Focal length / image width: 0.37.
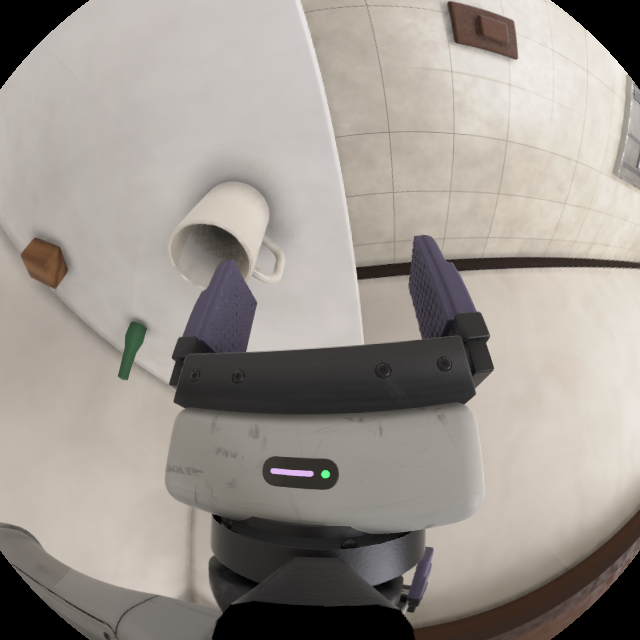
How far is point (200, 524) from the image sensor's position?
68.5 cm

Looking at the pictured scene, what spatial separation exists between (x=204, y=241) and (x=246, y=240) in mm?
101

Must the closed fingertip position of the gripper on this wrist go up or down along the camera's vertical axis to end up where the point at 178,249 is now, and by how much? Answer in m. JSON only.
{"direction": "up", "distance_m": 0.046}

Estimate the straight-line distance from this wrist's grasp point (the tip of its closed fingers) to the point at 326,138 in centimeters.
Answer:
16.6

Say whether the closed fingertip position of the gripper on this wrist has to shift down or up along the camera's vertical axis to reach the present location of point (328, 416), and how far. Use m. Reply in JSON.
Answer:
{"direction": "down", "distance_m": 0.052}

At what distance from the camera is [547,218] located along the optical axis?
0.896 metres

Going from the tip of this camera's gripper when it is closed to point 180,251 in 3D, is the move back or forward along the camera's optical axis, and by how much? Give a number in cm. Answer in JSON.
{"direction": "forward", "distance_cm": 8.3}

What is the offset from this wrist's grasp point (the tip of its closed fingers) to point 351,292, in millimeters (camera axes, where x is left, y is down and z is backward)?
(-47, -17, -245)

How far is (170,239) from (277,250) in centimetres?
12.7

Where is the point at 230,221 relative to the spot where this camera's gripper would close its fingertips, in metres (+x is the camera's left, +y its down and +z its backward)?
(0.079, -0.057, -0.052)

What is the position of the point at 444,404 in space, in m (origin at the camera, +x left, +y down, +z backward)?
(-0.033, 0.023, -0.055)

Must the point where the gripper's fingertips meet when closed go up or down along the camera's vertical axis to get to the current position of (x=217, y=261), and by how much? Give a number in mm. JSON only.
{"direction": "up", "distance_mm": 42}

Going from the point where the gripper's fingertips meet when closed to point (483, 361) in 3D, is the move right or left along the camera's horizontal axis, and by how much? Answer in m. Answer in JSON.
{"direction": "right", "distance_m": 0.050}

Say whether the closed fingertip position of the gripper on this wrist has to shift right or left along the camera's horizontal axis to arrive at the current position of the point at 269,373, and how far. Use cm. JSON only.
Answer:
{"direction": "left", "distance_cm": 1.8}

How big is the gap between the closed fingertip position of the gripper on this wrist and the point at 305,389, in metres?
0.080

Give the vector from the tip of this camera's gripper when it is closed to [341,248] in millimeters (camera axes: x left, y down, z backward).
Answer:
(-26, -68, -176)

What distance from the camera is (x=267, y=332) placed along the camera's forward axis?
1.555ft

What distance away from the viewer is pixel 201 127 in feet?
0.551

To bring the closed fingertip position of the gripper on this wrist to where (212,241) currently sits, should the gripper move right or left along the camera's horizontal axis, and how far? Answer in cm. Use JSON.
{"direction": "left", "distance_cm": 13.7}

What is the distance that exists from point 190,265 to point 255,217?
89 mm
